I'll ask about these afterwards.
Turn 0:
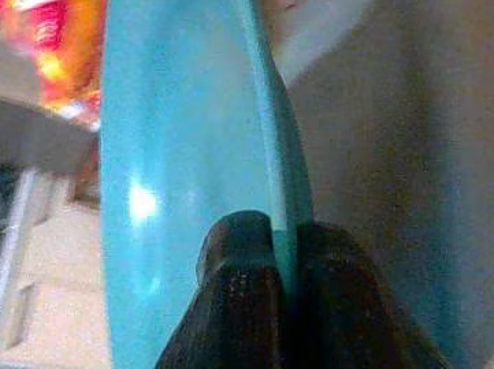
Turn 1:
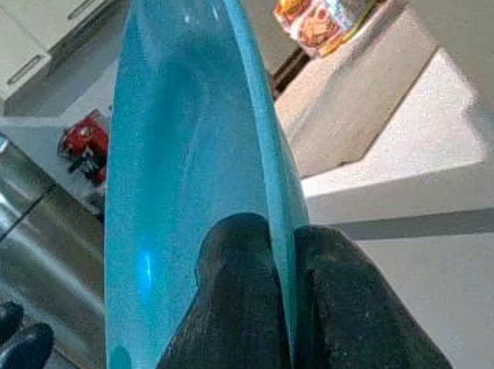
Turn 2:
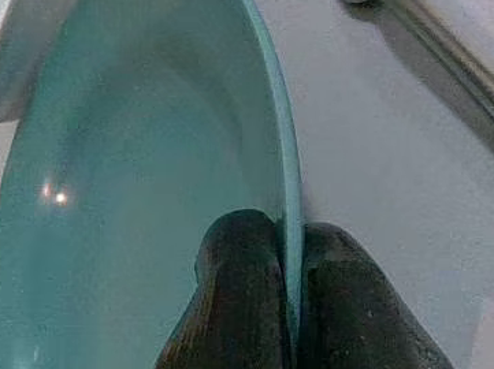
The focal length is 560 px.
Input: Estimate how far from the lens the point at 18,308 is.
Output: roughly 21.4 cm
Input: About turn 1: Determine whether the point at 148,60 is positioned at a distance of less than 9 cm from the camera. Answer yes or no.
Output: no
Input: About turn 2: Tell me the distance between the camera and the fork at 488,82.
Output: roughly 11.8 cm
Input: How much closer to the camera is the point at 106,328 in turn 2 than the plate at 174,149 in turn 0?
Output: 4.8 cm
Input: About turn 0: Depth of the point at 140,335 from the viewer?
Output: roughly 23.6 cm
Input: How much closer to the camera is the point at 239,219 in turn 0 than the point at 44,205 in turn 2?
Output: 12.6 cm
